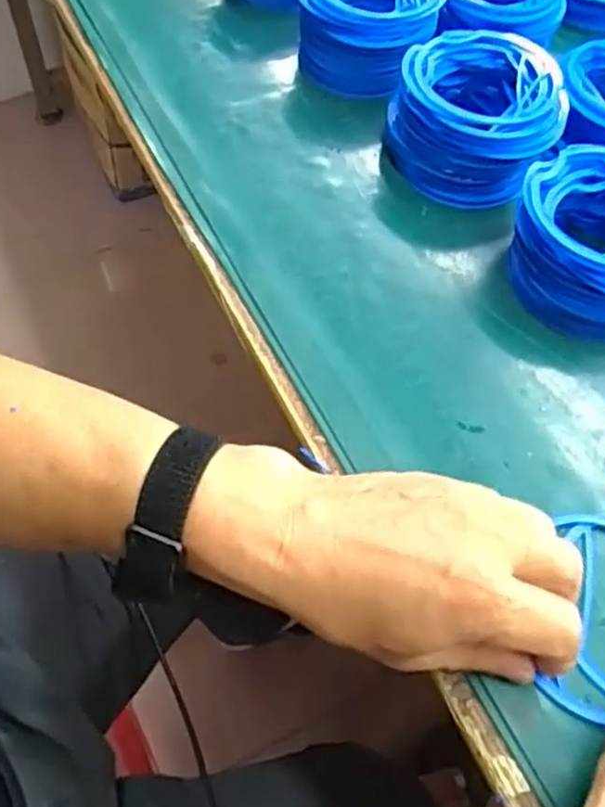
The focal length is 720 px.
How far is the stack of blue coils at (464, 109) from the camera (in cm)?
49.4
